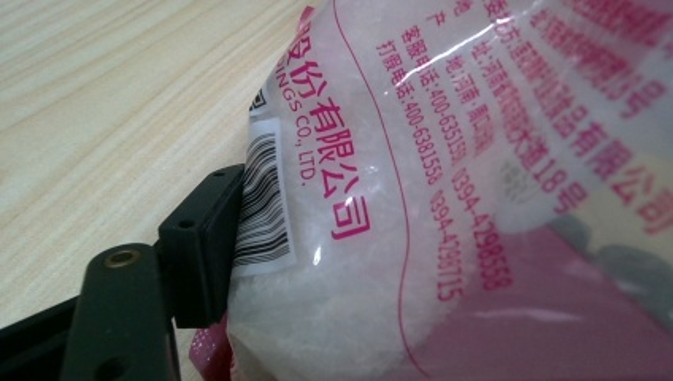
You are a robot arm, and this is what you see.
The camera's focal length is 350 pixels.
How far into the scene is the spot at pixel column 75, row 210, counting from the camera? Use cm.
10.5 centimetres
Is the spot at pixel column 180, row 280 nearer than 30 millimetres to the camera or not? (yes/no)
no
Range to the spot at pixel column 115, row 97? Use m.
0.126 metres
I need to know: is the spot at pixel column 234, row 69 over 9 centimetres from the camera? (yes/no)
yes
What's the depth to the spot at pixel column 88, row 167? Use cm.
11.2 centimetres
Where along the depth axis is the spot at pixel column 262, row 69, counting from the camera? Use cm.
14.0 centimetres
